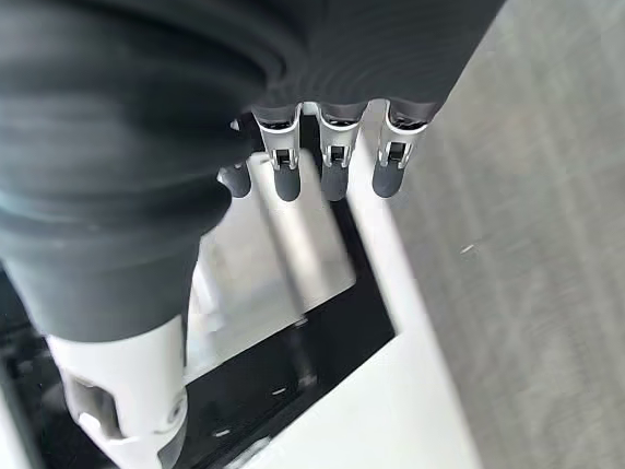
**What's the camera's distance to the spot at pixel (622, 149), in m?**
approx. 0.535 m

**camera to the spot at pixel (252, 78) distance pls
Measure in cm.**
approx. 6.2 cm

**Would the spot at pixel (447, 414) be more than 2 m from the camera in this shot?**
no

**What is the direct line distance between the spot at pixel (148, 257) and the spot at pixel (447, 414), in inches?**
approx. 32.6 in

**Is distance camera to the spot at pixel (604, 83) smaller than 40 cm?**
no

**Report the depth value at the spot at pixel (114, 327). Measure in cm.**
approx. 8.3 cm

